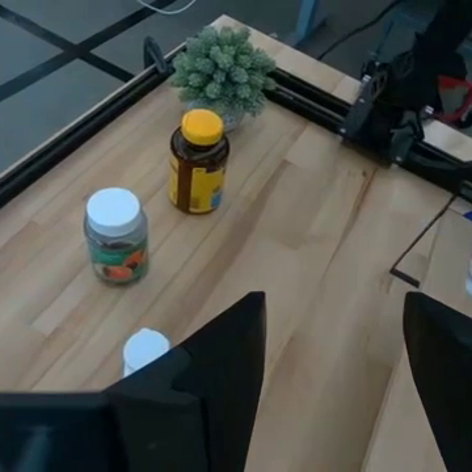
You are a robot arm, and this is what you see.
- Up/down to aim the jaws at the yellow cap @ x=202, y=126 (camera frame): up
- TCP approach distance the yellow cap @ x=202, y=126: 411 millimetres
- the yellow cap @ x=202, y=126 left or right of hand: left
